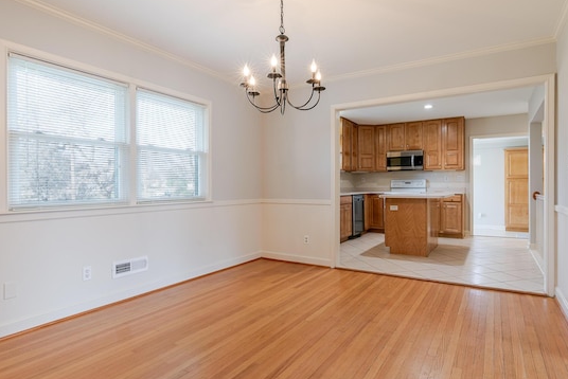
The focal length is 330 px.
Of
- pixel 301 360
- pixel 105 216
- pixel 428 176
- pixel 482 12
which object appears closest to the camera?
pixel 301 360

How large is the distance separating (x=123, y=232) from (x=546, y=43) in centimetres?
462

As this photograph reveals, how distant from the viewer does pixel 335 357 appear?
2142 millimetres

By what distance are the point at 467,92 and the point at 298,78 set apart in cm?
215

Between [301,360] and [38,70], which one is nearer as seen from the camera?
[301,360]

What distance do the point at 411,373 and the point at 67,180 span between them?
305 cm

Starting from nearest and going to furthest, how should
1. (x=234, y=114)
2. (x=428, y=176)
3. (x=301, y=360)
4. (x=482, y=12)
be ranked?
(x=301, y=360) → (x=482, y=12) → (x=234, y=114) → (x=428, y=176)

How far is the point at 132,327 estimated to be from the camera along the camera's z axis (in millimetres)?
2700

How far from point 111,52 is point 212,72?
1269mm

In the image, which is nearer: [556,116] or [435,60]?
[556,116]

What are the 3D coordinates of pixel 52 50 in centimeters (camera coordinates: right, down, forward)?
(-192, -116, 282)

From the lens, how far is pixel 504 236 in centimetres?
685

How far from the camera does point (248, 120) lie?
15.9 ft

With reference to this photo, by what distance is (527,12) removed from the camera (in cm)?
264

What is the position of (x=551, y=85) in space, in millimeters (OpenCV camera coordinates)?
(2671, -1041, 3084)

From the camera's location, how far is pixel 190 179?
161 inches

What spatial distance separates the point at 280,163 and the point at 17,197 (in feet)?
10.1

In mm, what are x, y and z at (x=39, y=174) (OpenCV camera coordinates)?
(-1974, -127, 2774)

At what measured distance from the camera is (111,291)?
3235 millimetres

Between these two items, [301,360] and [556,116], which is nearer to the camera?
[301,360]

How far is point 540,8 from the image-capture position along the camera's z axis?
2.58 m

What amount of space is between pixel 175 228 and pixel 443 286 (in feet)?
10.1

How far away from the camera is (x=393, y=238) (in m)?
5.25
